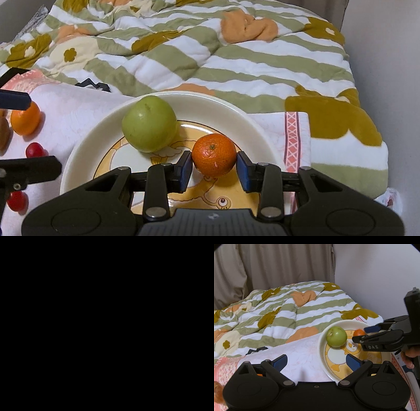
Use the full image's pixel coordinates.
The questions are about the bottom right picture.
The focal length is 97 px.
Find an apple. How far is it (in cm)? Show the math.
Location: (336, 336)
Edges: (325, 336), (347, 336)
Size in the image = 347 − 325 = 22 px
Physical size ≈ 5.3 cm
Distance = focal length × physical size ÷ size in the image = 97 × 5.3 ÷ 22 = 23.4 cm
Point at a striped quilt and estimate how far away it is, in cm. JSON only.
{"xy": [286, 316], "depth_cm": 57.6}
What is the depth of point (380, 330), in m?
0.21
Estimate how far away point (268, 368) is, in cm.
8.0
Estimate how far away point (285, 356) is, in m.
0.14
